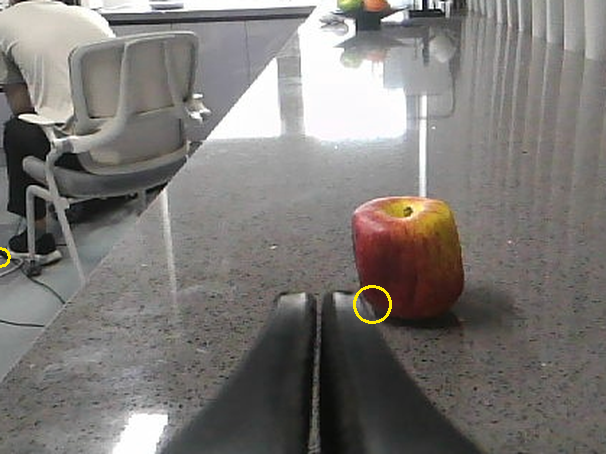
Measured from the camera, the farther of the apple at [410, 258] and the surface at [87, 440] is the apple at [410, 258].
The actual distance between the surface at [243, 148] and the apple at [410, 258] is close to 494 millimetres.
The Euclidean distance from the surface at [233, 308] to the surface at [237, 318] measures 15 millimetres.
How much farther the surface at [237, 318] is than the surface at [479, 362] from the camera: 64 millimetres.
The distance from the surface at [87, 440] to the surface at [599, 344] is 268 millimetres.
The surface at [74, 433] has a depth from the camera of 353 millimetres.
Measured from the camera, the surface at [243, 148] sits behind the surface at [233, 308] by 404 millimetres.
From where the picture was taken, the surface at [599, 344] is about 395 millimetres away.
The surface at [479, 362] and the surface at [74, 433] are 205 millimetres apart.
